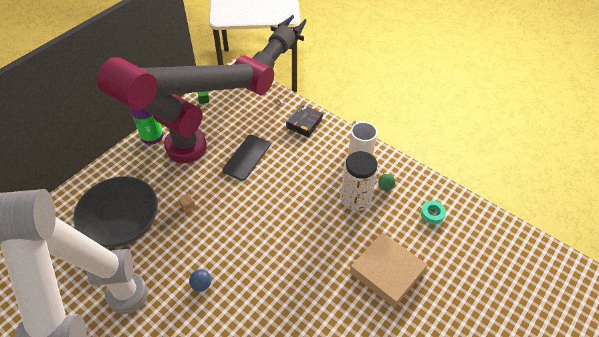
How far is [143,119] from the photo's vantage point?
4.184 ft

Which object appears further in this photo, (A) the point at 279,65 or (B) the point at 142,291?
(A) the point at 279,65

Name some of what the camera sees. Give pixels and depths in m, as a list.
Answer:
- jar [358, 180]: 1.125 m
- bowl [116, 211]: 1.212 m
- box [388, 269]: 1.092 m

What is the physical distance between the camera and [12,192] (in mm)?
612

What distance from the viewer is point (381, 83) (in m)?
2.799

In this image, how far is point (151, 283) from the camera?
1.103m

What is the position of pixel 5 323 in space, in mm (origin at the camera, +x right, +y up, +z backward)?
(-615, -323, -1044)

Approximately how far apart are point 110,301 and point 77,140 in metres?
0.668

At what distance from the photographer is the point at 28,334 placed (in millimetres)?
638

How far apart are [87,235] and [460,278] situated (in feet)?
2.774

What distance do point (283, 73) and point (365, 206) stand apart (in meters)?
1.768

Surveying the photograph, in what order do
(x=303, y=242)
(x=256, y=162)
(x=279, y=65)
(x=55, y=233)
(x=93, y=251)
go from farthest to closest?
(x=279, y=65), (x=256, y=162), (x=303, y=242), (x=93, y=251), (x=55, y=233)

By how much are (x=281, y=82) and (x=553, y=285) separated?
1.963m

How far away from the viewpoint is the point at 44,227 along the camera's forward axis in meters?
0.619

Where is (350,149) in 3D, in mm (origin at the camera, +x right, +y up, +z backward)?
(132, 49, -1284)

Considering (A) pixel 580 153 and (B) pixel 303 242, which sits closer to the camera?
(B) pixel 303 242

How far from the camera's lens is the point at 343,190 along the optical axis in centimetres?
118.9

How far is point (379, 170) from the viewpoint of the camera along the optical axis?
51.35 inches
